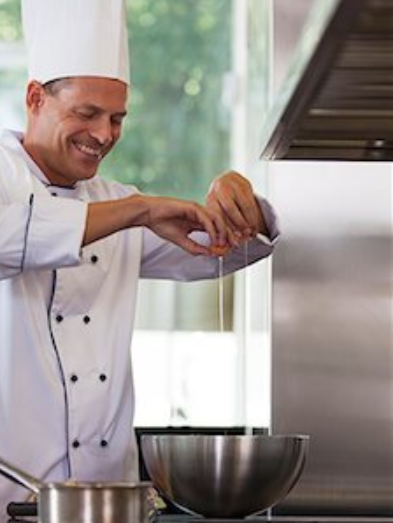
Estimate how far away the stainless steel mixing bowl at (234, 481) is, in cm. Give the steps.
Edges: (142, 456), (306, 459)
Real size ~ 25.2 cm
Size in the image = sqrt((306 - 142)**2 + (459 - 456)**2) = 164 px
Focal length ~ 2010 px
Depth = focal length * real size / size in the image = 2010 * 25.2 / 164 = 308.9 cm
